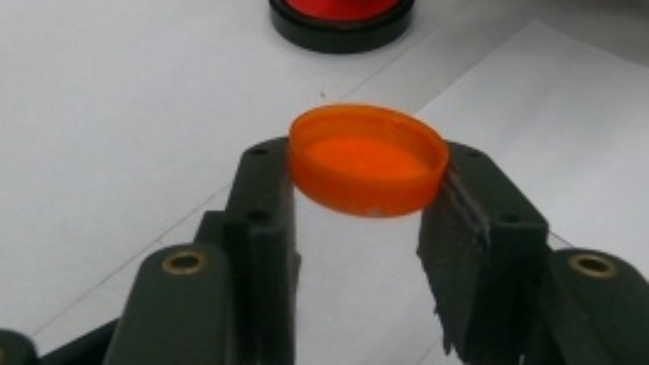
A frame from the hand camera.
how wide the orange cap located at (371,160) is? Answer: Approximately 32 mm
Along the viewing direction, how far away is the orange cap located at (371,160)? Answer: Approximately 108 mm
